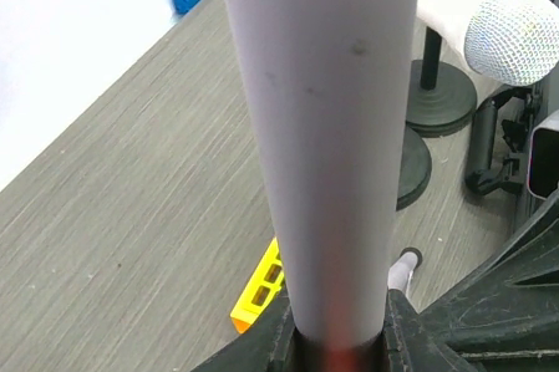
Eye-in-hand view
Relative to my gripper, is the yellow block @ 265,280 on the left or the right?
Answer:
left
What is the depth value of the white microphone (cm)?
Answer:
25.2 cm
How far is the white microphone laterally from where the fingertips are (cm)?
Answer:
7.0 cm right
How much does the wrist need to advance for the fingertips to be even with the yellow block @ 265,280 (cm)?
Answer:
16.8 cm
